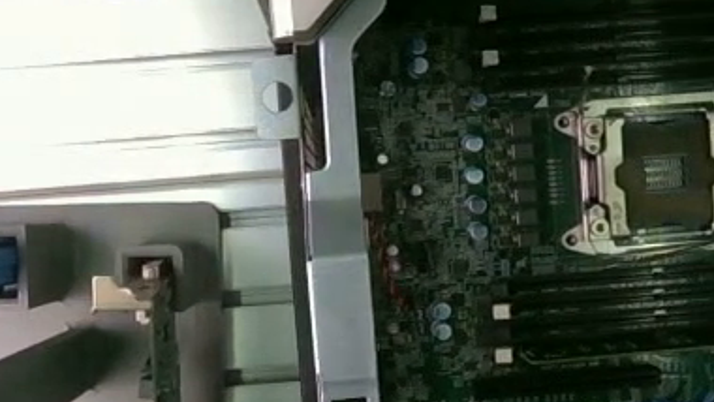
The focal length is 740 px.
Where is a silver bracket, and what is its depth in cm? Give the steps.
Position in the image: (275, 76)
Opposite edges: (273, 57), (278, 140)
Span in the image = √((278 - 273)² + (140 - 57)²) = 83 px
Real span ≈ 2.4 cm
Distance from the camera = focal length × real span / span in the image = 740 × 2.4 / 83 = 21.4 cm
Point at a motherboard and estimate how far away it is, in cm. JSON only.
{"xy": [658, 207], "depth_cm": 34.9}
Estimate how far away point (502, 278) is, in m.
0.351
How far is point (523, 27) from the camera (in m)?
0.341
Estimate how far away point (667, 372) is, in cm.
35.5
